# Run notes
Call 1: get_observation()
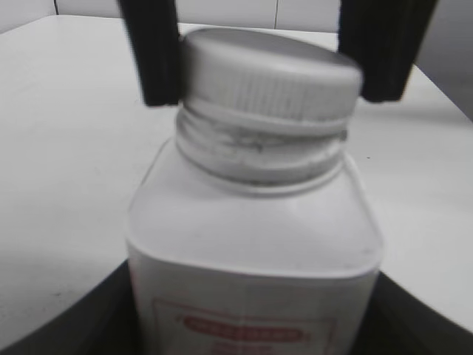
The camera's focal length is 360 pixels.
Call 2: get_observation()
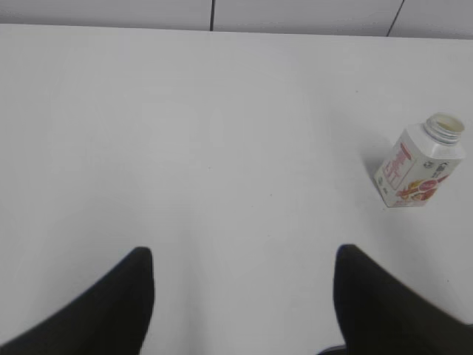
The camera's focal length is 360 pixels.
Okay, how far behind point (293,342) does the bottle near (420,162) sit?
0.070 meters, approximately.
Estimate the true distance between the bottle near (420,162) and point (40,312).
~0.413 meters
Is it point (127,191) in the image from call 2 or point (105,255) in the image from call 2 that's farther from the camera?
That's point (127,191) in the image from call 2.
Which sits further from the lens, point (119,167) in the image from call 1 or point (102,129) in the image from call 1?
Point (102,129) in the image from call 1 is further away.
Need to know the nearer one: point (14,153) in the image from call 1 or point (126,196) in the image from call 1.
Point (126,196) in the image from call 1 is nearer the lens.
